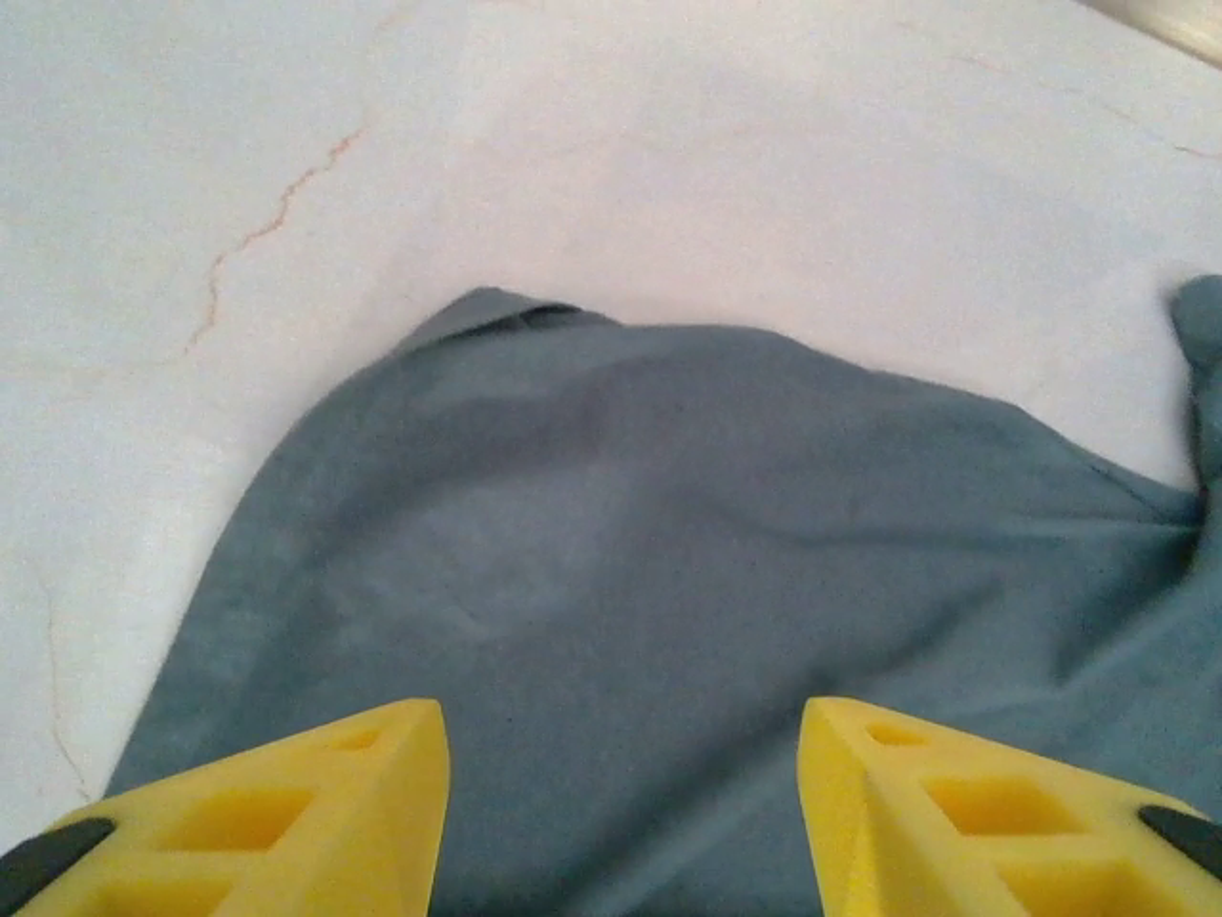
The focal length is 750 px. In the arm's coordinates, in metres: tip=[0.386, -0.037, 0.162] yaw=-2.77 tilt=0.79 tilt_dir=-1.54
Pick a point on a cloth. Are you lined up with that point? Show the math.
Cloth: pixel (613, 539)
Going straight down, the gripper lands at: (470, 703)
Offset right in the image ≈ 0.045 m
Offset up in the image ≈ 0.051 m
Image right, in the arm's axes = (cos(yaw), sin(yaw)) = (cos(-2.77), sin(-2.77)) = (-0.932, -0.363)
Image up, in the arm's axes = (-sin(yaw), cos(yaw)) = (0.363, -0.932)
Move = offset right * image right + offset up * image up = 0.045 * (-0.932, -0.363) + 0.051 * (0.363, -0.932) = (-0.023, -0.064) m
Target = tip + move = (0.386, -0.037) + (-0.023, -0.064) = (0.363, -0.101) m
Length of the move = sqrt((-0.023)^2 + (-0.064)^2) = 0.068 m
Lined up (within 0.02 m)? 0.068 >= 0.02, so no
